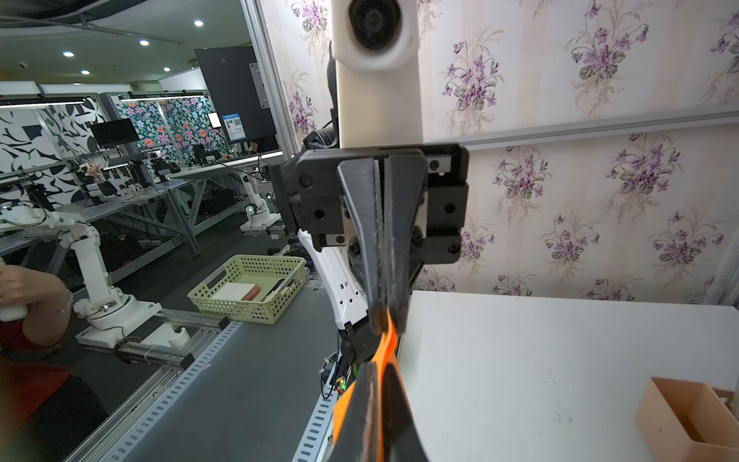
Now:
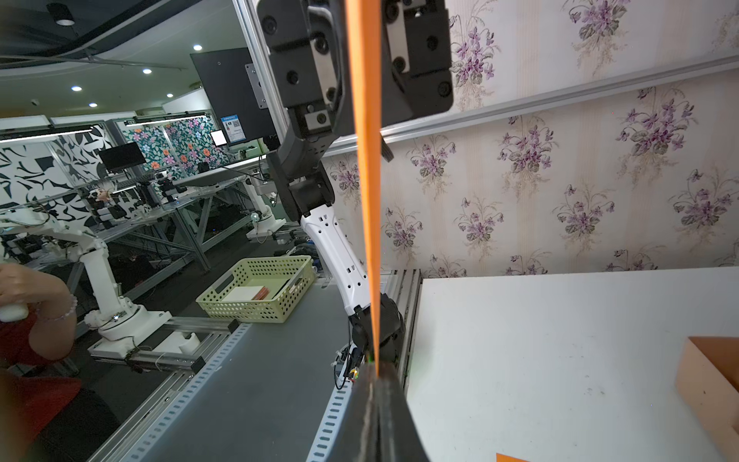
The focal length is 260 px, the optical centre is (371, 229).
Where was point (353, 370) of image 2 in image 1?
[340, 379]
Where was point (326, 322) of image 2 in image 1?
[317, 325]
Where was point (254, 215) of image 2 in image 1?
[249, 208]
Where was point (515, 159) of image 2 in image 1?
[510, 185]
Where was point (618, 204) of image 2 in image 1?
[602, 236]
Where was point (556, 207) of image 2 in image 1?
[545, 233]
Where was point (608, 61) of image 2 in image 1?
[605, 102]
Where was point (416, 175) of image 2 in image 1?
hidden
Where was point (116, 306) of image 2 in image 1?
[106, 296]
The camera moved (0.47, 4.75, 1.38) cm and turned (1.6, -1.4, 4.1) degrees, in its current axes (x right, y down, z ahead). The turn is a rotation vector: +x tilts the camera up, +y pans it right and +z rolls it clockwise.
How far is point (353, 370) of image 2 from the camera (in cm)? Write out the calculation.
In image 1: (340, 379)
Lens distortion: small, but non-square pixels can throw off triangulation
Depth ≈ 52.3 cm
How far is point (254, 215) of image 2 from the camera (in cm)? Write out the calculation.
In image 1: (249, 208)
Lens distortion: small
Corrected for the turn = (249, 208) rotated by (-1.6, 1.4, -4.1) degrees = (256, 224)
Disparity in y = 224 - 215 = 9 px, too small to triangulate
Depth ≈ 129.0 cm
